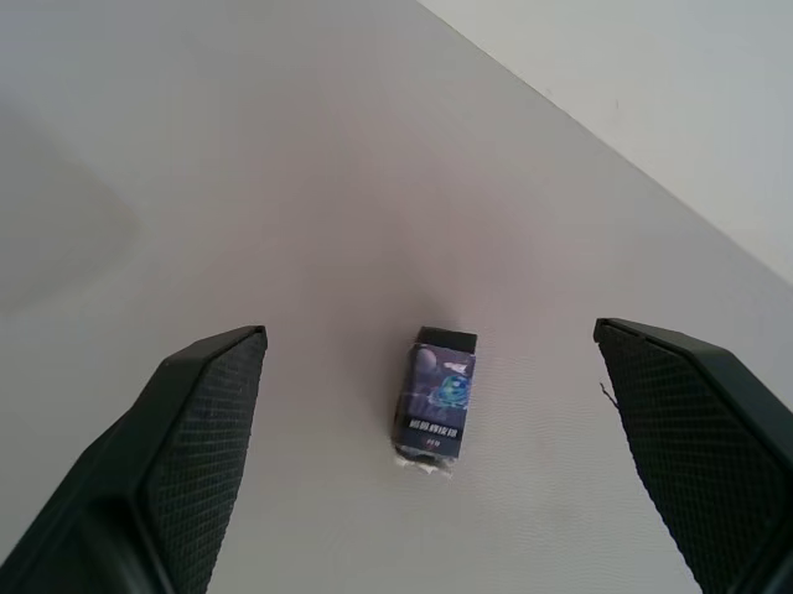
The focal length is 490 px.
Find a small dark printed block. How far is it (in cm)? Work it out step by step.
Position in the image: (436, 389)
Edges: (423, 462), (445, 331)
Size in pixels = √((445 - 423)² + (462 - 331)²) = 133 px
True size ≈ 3.8 cm
Distance = focal length × true size / size in pixels = 490 × 3.8 / 133 = 14.0 cm
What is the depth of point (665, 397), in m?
0.077
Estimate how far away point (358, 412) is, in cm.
13.7
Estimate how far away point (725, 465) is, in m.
0.064
